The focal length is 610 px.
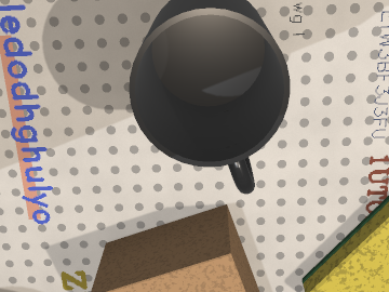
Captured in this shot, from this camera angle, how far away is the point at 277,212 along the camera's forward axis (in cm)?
45.3

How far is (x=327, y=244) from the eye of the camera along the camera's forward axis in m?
0.461

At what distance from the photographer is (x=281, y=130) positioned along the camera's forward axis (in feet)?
1.416

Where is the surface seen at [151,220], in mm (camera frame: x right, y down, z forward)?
(-32, 56, 456)

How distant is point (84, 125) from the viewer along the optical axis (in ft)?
1.420

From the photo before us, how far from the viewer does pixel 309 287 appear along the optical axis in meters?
0.452

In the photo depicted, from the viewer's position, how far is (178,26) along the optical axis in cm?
40.6

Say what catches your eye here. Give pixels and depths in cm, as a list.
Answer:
- sponge (381, 267): 43.7 cm
- mug (210, 82): 41.7 cm

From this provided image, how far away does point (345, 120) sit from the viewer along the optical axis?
429 mm

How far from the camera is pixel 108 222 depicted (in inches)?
18.00
